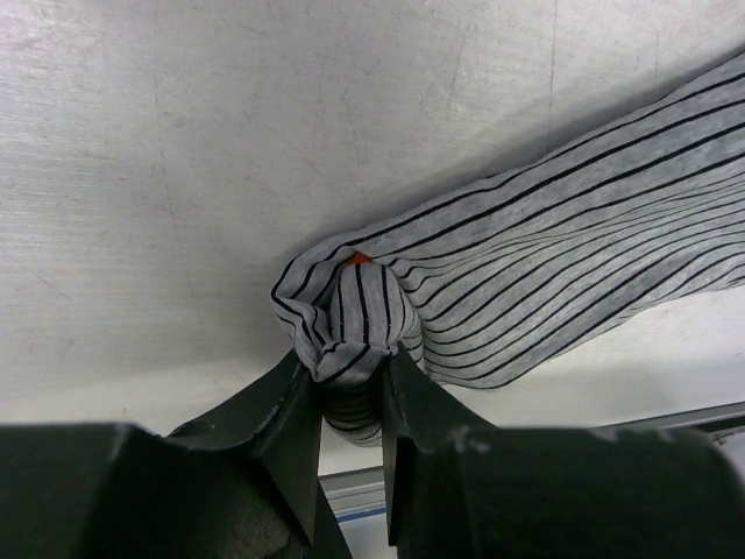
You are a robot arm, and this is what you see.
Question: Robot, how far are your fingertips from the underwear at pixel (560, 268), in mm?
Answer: 70 millimetres in a straight line.

